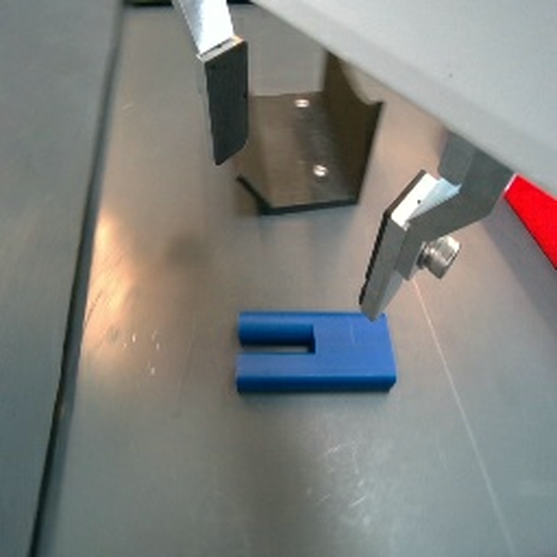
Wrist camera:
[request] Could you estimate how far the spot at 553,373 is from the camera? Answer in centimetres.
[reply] Around 23.2 centimetres
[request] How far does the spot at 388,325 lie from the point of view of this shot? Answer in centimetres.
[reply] Around 24.3 centimetres
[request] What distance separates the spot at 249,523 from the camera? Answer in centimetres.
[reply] Around 18.5 centimetres
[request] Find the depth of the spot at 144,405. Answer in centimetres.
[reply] Around 21.1 centimetres
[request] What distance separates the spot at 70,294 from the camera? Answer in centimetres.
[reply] Around 23.2 centimetres
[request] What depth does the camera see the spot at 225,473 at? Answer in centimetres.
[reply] Around 19.6 centimetres
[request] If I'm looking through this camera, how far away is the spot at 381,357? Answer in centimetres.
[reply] Around 21.5 centimetres
